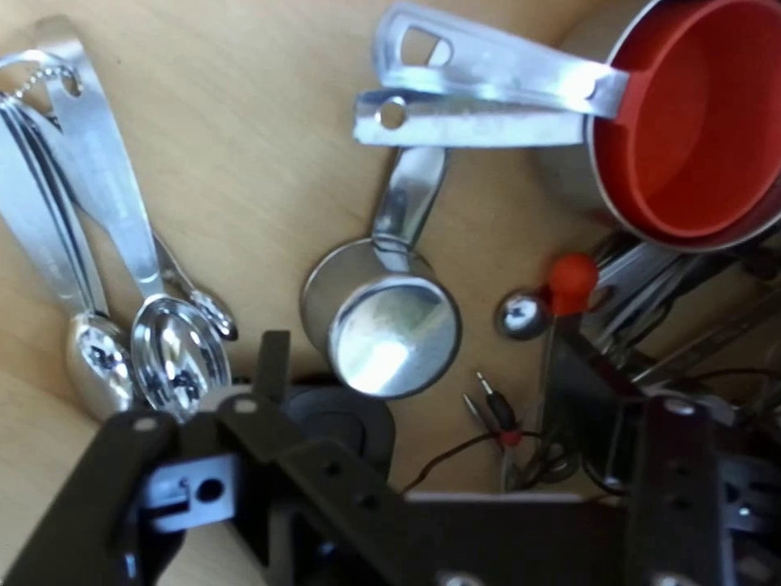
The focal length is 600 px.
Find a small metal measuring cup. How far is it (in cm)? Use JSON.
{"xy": [377, 308], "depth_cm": 19.7}
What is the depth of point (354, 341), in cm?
20.0
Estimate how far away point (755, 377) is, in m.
0.26
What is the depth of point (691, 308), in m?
0.25
